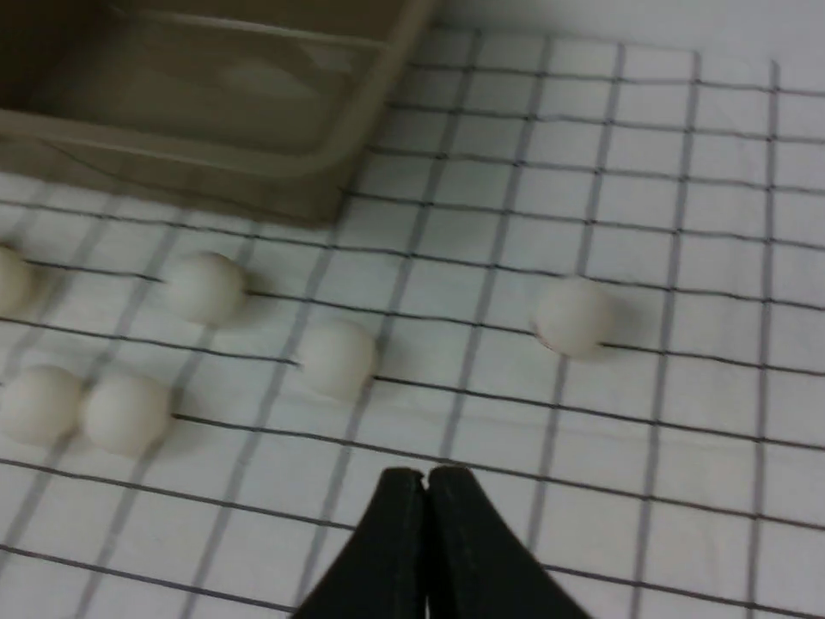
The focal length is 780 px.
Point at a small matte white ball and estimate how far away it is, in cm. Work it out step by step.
Pixel: (41, 396)
Edges: (32, 443), (48, 365)
Apparent size = sqrt((48 - 32)^2 + (443 - 365)^2) = 80 px
Actual size: about 3.6 cm
Distance = focal length * actual size / apparent size = 780 * 3.6 / 80 = 35.1 cm
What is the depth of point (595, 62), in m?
0.428
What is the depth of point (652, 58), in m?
0.427
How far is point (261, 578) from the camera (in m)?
0.328
